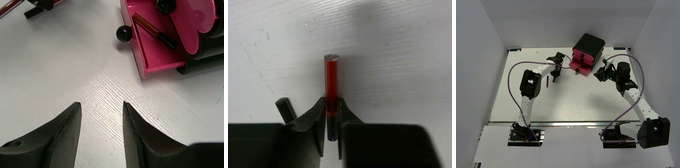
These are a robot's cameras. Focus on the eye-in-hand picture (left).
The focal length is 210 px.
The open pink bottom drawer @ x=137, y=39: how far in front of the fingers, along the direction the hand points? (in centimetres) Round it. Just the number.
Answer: 20
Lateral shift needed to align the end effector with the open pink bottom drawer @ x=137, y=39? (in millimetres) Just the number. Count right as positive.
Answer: 51
